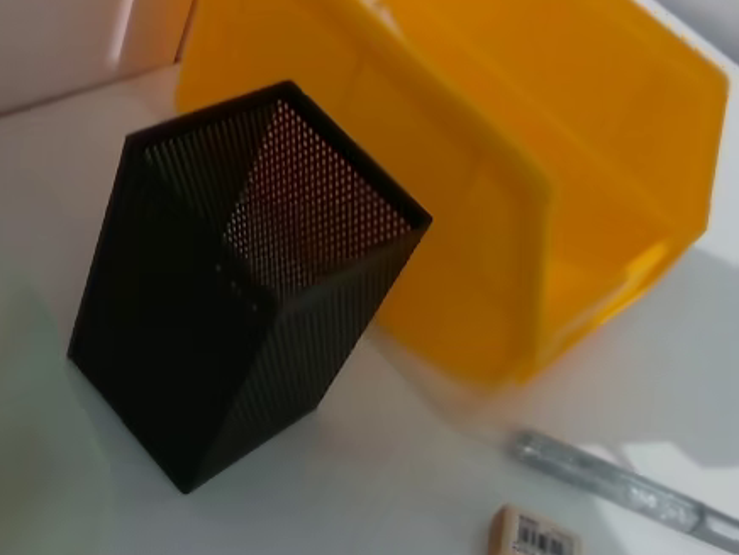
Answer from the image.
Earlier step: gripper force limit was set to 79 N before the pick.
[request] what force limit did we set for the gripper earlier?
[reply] The gripper force limit was set to 79 N.
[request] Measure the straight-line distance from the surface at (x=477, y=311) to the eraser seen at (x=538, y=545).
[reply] It comes to 9.0 cm.
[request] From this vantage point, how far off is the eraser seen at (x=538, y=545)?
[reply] Roughly 39.0 cm from the viewpoint.
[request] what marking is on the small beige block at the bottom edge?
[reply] It has a printed barcode on it.
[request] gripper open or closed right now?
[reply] can't tell, jaws not clearly visible
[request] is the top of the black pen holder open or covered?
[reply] open
